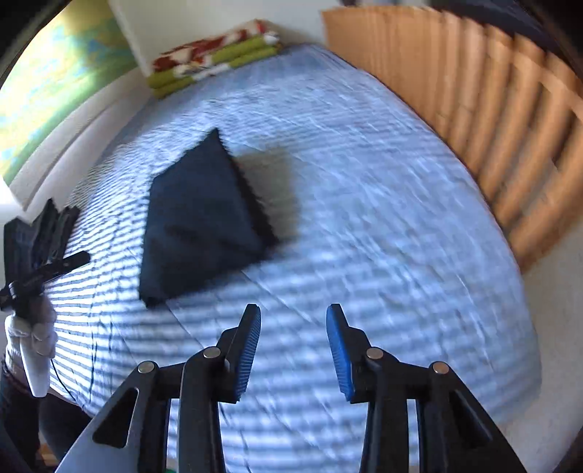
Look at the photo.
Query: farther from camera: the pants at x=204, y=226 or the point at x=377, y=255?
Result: The pants at x=204, y=226
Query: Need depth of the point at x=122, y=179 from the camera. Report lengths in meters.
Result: 0.472 m
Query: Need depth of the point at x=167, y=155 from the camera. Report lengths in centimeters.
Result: 45.1 cm
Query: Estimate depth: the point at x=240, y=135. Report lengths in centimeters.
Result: 40.5 cm
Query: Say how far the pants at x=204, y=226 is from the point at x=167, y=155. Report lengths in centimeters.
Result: 34.1 cm
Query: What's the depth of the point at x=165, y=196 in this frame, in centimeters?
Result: 30.4 cm
